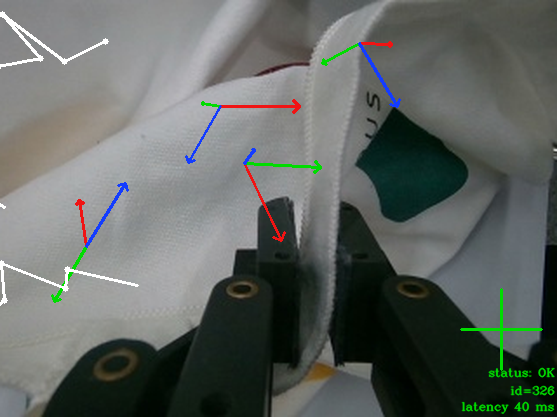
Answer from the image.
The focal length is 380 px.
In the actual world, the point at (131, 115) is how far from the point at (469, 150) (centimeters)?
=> From the point at (131, 115) to the point at (469, 150) it is 17.6 centimeters.
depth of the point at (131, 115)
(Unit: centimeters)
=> The estimated depth of the point at (131, 115) from the camera is 19.7 centimeters.
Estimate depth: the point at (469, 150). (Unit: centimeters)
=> From where the picture was taken, the point at (469, 150) is about 19.5 centimeters away.
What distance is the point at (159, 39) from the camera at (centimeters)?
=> The point at (159, 39) lies at roughly 19.5 centimeters from the camera.
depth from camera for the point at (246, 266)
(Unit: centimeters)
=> The distance between the lens and the point at (246, 266) is 9.0 centimeters.
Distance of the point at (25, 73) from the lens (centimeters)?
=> The point at (25, 73) lies at roughly 17.8 centimeters from the camera.
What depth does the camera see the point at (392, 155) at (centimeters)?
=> The camera's distance to the point at (392, 155) comes out to 19.2 centimeters.
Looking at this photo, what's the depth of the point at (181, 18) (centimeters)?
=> The camera's distance to the point at (181, 18) comes out to 19.2 centimeters.
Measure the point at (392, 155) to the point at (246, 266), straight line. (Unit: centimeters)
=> The Euclidean distance from the point at (392, 155) to the point at (246, 266) measures 12.8 centimeters.
